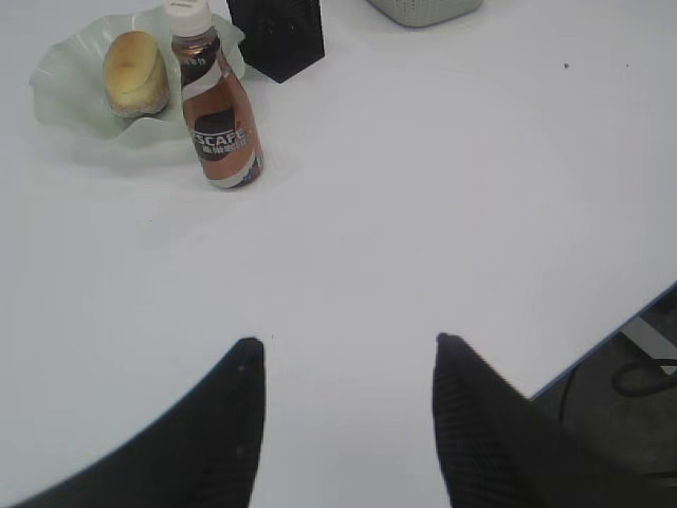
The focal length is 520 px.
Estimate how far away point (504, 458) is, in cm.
7.5
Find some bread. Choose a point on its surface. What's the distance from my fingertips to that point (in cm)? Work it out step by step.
Where the fingertips would meet: at (348, 374), depth ≈ 12.0 cm
Bread: at (134, 73), depth ≈ 50.6 cm
Ahead = object depth − fingertip depth = 50.6 − 12.0 = 38.6 cm
Right of the fingertips ≈ -19.9 cm
Down from the fingertips ≈ -19.0 cm
Total distance = √(ahead² + right² + down²) = √(38.6² + (-19.9)² + (-19.0)²) = 47.4 cm
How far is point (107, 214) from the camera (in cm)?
47.9
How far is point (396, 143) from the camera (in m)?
0.512
